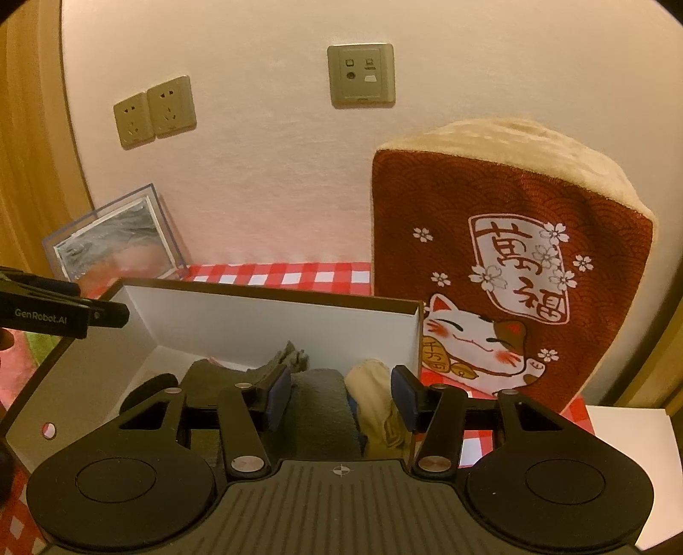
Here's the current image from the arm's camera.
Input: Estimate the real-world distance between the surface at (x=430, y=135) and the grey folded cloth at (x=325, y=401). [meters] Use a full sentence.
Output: Between the surface at (x=430, y=135) and the grey folded cloth at (x=325, y=401), the distance is 0.230 m.
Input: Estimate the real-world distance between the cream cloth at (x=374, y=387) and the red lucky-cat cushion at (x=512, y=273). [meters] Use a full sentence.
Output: Between the cream cloth at (x=374, y=387) and the red lucky-cat cushion at (x=512, y=273), the distance is 0.152 m.
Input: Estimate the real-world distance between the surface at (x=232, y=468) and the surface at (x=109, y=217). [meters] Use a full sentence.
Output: Between the surface at (x=232, y=468) and the surface at (x=109, y=217), the distance is 0.515 m.
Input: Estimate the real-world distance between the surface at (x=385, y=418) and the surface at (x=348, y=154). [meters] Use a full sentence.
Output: Between the surface at (x=385, y=418) and the surface at (x=348, y=154), the distance is 0.337 m.
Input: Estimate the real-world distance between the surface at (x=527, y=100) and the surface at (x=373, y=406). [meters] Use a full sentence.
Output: Between the surface at (x=527, y=100) and the surface at (x=373, y=406), the distance is 0.429 m.
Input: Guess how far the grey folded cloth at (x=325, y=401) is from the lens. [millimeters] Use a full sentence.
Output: The distance from the camera to the grey folded cloth at (x=325, y=401) is 222 mm.
